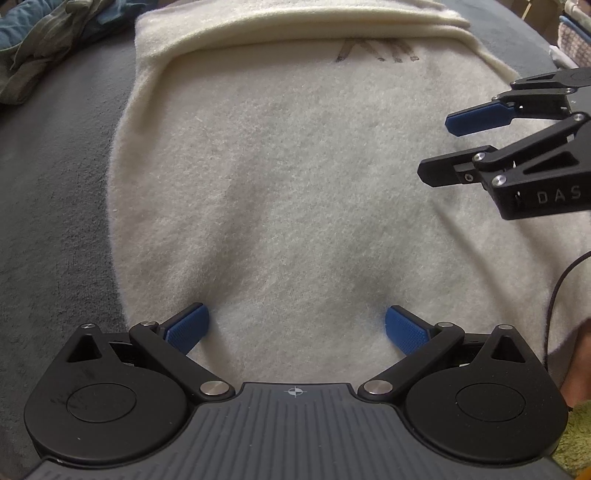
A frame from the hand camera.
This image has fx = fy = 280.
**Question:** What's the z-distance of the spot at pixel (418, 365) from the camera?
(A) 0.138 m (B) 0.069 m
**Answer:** B

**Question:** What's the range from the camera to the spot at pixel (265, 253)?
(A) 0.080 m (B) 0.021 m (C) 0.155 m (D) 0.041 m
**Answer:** C

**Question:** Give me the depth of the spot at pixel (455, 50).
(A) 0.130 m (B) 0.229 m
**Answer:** B

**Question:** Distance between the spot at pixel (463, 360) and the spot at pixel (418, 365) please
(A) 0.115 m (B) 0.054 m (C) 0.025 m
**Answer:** C

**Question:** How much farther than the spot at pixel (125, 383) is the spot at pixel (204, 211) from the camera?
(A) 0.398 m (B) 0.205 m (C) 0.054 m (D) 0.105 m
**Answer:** D

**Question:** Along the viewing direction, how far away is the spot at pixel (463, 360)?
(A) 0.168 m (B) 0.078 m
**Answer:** B

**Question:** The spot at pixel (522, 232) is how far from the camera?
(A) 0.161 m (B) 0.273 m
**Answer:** A

